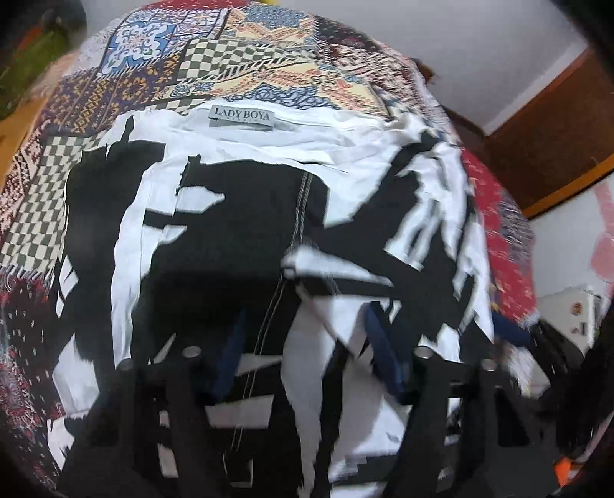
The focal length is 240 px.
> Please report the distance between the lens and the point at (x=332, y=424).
10 centimeters or so.
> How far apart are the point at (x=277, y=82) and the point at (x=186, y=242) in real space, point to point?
That's roughly 20 centimeters.
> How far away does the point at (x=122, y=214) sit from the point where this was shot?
10 centimeters or so.
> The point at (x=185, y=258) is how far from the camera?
Close to 10 centimeters.
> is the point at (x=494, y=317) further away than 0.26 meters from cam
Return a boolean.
false
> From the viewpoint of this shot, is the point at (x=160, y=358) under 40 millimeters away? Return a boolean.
false
